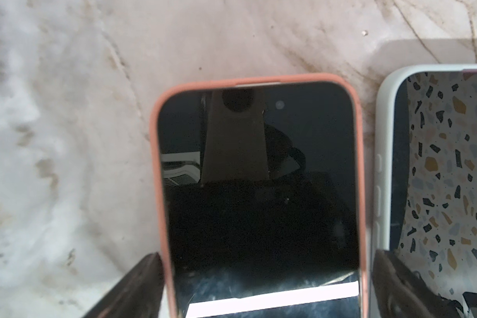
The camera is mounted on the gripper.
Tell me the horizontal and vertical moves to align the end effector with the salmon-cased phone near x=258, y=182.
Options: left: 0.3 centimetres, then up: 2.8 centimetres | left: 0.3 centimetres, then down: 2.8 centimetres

left: 0.3 centimetres, then up: 2.8 centimetres

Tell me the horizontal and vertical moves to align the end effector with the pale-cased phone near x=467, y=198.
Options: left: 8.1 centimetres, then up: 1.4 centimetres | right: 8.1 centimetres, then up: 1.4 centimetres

right: 8.1 centimetres, then up: 1.4 centimetres

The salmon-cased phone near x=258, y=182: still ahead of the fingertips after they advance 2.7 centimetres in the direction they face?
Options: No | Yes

No

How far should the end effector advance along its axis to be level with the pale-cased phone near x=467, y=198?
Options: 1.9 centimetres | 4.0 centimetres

1.9 centimetres

